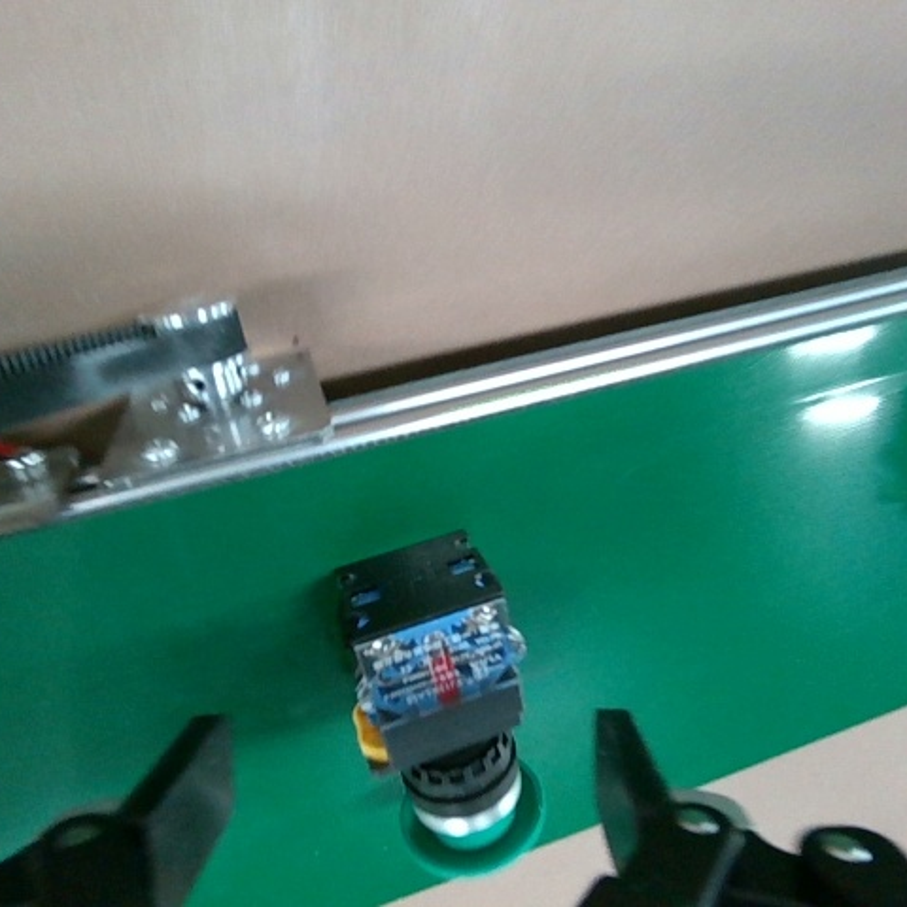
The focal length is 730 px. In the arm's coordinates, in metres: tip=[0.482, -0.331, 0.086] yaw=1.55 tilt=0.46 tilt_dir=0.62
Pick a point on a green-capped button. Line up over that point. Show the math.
Green-capped button: at (427, 666)
Spot straight below the gripper: (415, 738)
Gap right in the image ≈ 0.005 m
Gap up in the image ≈ 0.019 m
Image right, in the arm's axes = (cos(yaw), sin(yaw)) = (cos(1.55), sin(1.55)) = (0.021, 1.000)
Image up, in the arm's axes = (-sin(yaw), cos(yaw)) = (-1.000, 0.021)
Move = gap right · image right + gap up · image up = 0.005 · (0.021, 1.000) + 0.019 · (-1.000, 0.021) = (-0.019, 0.005) m
Target = tip + move = (0.482, -0.331) + (-0.019, 0.005) = (0.463, -0.326) m
Length of the move = √((-0.019)² + 0.005²) = 0.01965 m
Lined up before the move (within 0.02 m)? 0.01965 < 0.02, so yes
